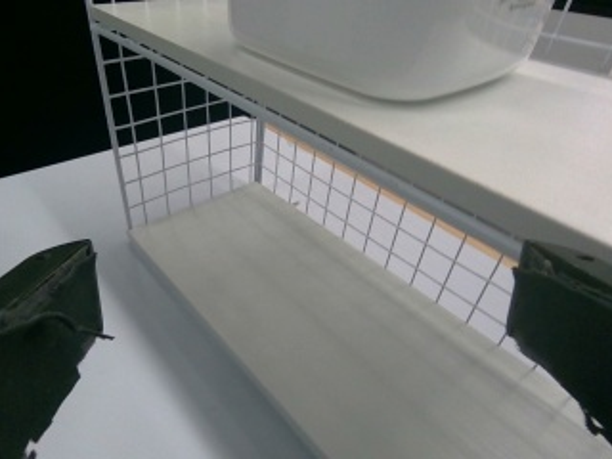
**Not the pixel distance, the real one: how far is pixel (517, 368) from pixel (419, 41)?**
9.9 in.

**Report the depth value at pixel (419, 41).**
5.3 in.

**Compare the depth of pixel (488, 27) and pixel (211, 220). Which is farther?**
Pixel (211, 220).

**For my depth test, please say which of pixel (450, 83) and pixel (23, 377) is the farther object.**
Pixel (450, 83).

